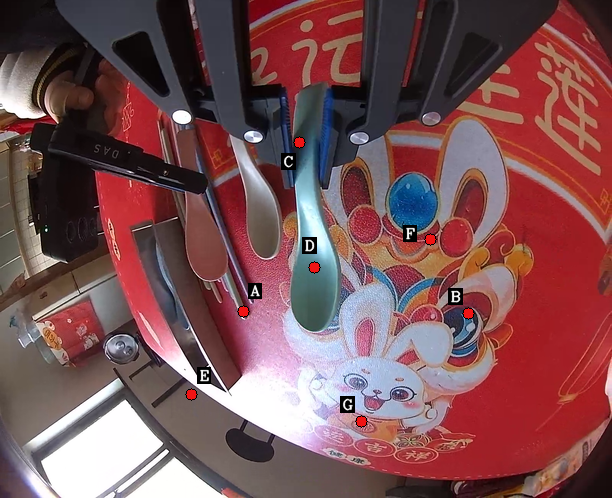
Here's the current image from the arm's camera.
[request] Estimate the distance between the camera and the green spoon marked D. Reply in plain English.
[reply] Measured from the camera, the green spoon marked D is 13.5 cm away.
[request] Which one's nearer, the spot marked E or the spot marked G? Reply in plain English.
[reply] Out of the spot marked E and the spot marked G, closest to the camera is the spot marked G.
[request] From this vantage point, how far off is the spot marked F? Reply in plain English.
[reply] The spot marked F appears at a camera distance of 14.4 cm.
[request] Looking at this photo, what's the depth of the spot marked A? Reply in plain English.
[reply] The distance between the lens and the spot marked A is 25.5 cm.
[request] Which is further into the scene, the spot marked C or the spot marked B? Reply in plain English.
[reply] Looking at the spot marked C and the spot marked B, the one further back is the spot marked B.
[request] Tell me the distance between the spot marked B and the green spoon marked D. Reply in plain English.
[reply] Between the spot marked B and the green spoon marked D, the distance is 12.5 cm.
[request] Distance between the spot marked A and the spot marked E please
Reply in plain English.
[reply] Straight-line distance, the spot marked A to the spot marked E: 138.5 cm.
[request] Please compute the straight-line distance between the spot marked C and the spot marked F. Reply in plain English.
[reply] The distance from the spot marked C to the spot marked F is 10.4 cm.
